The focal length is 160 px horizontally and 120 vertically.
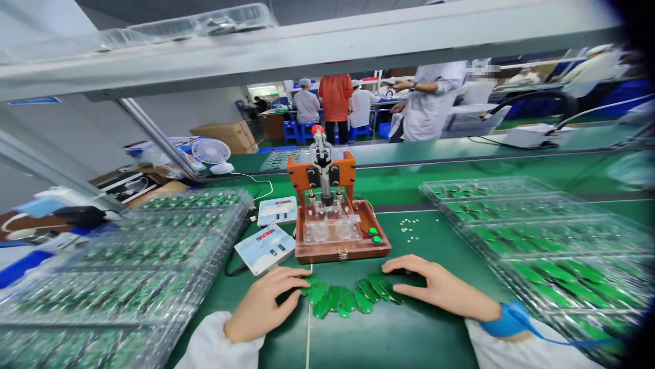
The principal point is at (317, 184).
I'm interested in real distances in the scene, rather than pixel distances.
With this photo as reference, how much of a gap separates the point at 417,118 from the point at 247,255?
1.659 metres

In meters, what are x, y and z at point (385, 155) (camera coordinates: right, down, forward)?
(0.811, -0.458, 1.926)

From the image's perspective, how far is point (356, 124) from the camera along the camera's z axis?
10.403 feet

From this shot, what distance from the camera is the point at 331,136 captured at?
338.8 cm

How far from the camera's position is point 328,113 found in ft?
8.729

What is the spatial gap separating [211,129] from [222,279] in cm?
204.2

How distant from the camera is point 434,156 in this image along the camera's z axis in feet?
4.472

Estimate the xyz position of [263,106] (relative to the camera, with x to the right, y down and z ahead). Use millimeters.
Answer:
(-2476, -4645, 7190)

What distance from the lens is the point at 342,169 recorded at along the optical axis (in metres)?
0.288

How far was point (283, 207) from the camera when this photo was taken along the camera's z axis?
50.0cm

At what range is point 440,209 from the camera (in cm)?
44.7

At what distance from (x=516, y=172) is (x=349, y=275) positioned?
55.49 inches

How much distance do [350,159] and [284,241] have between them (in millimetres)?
304

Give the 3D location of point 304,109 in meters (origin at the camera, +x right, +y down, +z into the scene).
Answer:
(-0.272, -1.958, 3.152)

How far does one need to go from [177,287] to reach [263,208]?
27.1cm

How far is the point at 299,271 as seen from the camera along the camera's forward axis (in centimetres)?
31.6

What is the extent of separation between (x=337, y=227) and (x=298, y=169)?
0.196m

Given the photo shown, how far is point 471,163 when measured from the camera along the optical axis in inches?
47.09
